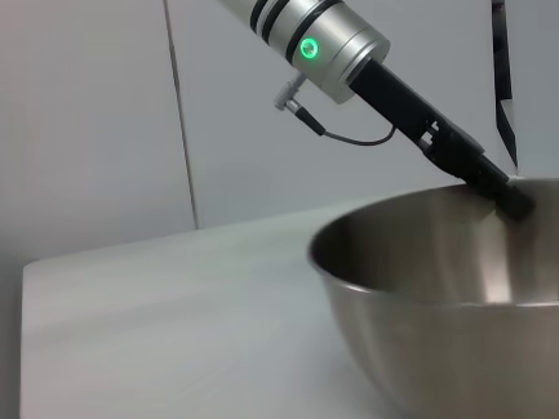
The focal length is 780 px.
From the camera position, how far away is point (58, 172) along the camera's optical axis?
86.5 centimetres

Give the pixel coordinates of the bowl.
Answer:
(537, 306)

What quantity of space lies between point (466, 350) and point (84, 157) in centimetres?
60.3

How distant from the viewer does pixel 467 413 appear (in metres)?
0.380

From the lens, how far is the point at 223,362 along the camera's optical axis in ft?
1.746

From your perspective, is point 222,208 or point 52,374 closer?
point 52,374

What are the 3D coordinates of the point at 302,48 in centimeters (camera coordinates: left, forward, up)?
(-1.6, 54.8, 11.4)

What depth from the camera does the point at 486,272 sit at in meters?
0.537

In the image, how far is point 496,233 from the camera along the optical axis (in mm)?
539

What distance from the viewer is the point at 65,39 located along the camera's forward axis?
842 mm

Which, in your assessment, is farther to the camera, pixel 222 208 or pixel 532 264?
pixel 222 208

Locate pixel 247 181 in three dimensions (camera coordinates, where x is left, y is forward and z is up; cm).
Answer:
(3.8, 93.1, 3.4)

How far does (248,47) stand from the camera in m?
0.899

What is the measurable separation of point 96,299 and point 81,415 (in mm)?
230

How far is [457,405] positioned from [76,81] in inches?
23.96

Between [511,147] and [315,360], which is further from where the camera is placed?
[511,147]

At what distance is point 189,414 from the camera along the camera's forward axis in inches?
18.31

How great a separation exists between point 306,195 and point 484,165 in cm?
44.5
